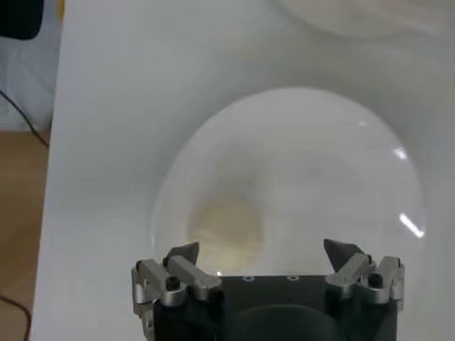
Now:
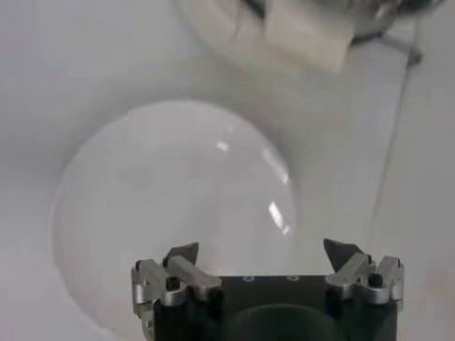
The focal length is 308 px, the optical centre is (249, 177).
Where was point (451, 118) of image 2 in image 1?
out of view
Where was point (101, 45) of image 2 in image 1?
[176, 40]
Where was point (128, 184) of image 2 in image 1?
[227, 196]
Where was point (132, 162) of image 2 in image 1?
[229, 170]
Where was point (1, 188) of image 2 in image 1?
[99, 218]
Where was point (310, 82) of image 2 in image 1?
[423, 39]
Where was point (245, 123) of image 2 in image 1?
[353, 104]
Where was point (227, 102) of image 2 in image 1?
[325, 81]
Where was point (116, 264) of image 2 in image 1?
hidden
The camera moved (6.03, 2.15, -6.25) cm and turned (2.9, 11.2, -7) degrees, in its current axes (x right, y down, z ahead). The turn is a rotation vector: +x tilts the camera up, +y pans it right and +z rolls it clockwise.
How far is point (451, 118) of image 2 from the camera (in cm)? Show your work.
Match in image 1: out of view, so can't triangulate
Depth by eye ≈ 47.0 cm
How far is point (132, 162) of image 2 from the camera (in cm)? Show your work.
Match in image 1: (229, 170)
Lens distortion: small
With the camera's turn undone = (229, 170) rotated by (-2.9, -11.2, 7) degrees = (167, 179)
Disparity in x = 167 - 132 = 35 px
Pixels from centre = 167 - 249 = -82 px
Depth = (focal length · move right - pixels from centre · move ahead) / disparity = (308 · 6.03 - (-82) · (-6.25)) / 35 = (1857.24 - 512.5) / 35 = 1344.74 / 35 = 38.4 cm
